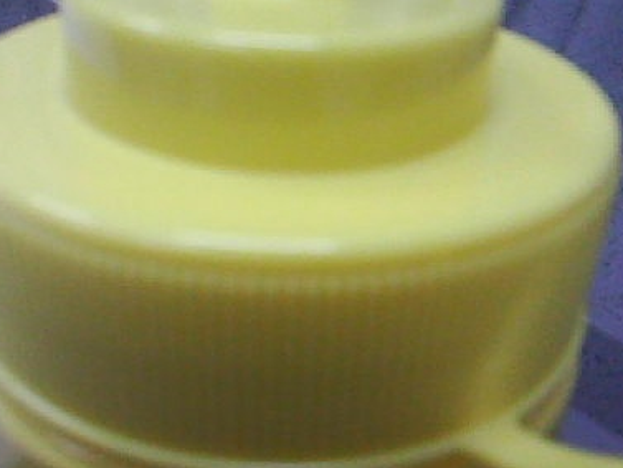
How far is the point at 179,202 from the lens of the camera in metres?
0.058

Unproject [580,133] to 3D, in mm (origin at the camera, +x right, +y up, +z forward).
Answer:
(23, 9, 72)

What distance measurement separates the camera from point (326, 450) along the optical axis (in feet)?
0.202

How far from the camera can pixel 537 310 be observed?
0.065 meters

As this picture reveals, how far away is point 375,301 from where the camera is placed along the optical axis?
57mm

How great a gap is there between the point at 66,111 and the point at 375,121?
2.6 cm

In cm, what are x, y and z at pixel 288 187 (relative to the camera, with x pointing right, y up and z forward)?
(-0.2, 0.3, 6.0)

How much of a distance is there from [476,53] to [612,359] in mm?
277

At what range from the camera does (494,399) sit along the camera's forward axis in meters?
0.067

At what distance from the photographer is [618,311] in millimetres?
325

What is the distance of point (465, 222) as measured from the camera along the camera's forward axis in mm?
59

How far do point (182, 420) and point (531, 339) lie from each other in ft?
0.093

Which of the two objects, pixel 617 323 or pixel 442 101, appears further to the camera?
pixel 617 323

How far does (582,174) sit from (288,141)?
0.93 inches

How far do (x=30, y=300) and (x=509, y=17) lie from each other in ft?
1.714

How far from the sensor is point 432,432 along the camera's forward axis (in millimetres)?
64

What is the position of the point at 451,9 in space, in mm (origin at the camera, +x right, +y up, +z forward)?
(11, 17, 65)

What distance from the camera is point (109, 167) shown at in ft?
0.202

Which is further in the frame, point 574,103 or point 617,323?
point 617,323
